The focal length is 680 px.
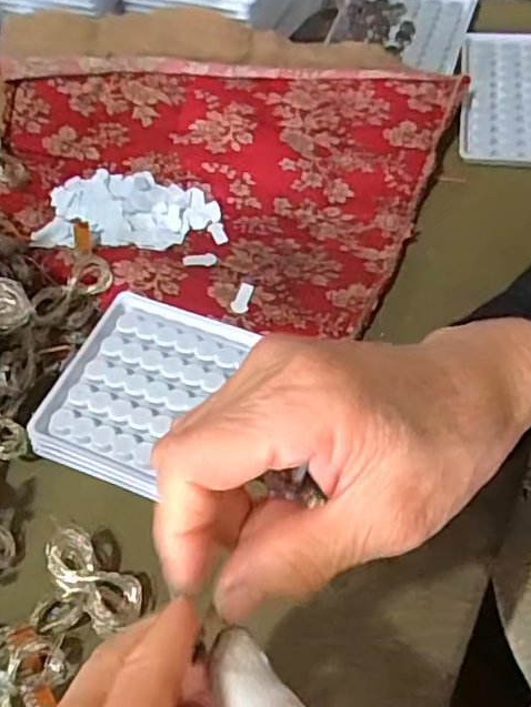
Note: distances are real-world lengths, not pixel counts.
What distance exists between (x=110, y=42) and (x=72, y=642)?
1.181ft

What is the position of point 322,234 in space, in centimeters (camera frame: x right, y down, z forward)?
(3.2, -6.8, 40.8)

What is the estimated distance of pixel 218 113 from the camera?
1.422 feet

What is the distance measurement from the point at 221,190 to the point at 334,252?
8.2cm

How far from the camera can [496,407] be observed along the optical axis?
20.7cm

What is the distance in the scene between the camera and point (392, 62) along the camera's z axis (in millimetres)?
455

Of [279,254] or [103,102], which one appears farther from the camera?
[103,102]

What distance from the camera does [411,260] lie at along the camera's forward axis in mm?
435

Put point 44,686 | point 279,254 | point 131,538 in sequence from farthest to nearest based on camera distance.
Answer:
point 279,254, point 131,538, point 44,686

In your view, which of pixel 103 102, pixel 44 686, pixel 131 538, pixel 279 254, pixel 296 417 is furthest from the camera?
pixel 103 102

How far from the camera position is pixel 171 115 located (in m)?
0.437

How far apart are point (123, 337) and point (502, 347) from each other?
0.196 meters

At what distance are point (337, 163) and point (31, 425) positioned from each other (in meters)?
0.239

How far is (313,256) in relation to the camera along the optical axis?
39.7 centimetres

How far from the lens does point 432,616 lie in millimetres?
285

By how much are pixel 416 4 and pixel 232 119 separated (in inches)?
8.28

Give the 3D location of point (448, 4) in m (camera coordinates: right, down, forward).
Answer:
(0.135, -0.259, 0.548)

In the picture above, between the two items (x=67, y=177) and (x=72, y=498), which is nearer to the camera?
(x=72, y=498)

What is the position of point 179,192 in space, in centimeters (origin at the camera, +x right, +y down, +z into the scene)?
(-5.4, -9.6, 42.2)

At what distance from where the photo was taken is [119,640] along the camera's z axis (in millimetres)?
187

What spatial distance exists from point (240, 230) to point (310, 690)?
0.256 meters

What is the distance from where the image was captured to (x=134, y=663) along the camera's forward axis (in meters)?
0.163

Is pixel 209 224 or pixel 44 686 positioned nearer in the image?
pixel 44 686
